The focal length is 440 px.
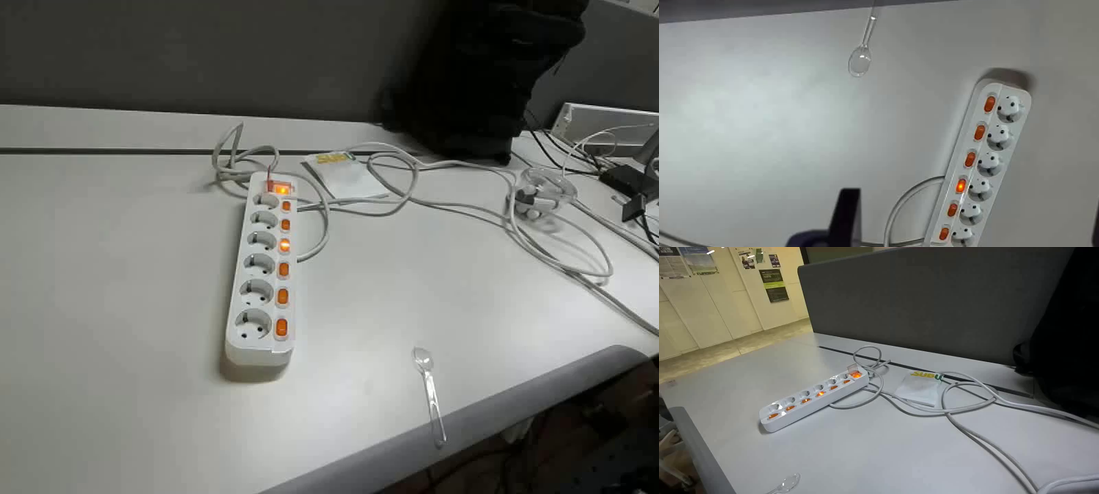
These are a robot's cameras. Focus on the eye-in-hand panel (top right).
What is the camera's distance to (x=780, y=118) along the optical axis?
0.623 metres

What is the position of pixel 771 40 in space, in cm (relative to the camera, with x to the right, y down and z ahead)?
(-13.9, -10.6, 58.5)

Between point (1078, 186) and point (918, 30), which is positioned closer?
point (918, 30)

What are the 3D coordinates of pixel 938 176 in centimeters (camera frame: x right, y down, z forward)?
(9.4, 8.3, 67.4)

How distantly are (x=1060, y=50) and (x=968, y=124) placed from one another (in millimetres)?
168

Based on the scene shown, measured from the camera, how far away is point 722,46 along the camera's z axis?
0.583m

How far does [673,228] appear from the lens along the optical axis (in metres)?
0.673

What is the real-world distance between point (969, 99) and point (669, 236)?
50.0 cm

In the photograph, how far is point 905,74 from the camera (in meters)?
0.613

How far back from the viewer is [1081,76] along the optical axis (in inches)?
24.88

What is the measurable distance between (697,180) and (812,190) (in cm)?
16.7

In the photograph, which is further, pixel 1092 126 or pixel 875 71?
pixel 1092 126

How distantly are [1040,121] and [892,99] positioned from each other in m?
0.229

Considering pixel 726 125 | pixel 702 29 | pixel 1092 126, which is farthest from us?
pixel 1092 126

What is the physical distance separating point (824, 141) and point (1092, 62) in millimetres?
403

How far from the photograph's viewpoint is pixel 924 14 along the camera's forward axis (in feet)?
1.923

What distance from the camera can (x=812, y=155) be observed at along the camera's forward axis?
647 mm

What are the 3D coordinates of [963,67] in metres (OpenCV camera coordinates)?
(0.119, -0.078, 0.615)

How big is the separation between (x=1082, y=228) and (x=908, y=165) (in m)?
0.336

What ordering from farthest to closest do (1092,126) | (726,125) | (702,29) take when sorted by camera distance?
(1092,126), (726,125), (702,29)

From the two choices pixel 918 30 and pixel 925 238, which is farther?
pixel 925 238

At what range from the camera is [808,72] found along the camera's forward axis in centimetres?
60.3

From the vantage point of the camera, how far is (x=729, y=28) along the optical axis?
0.576 meters
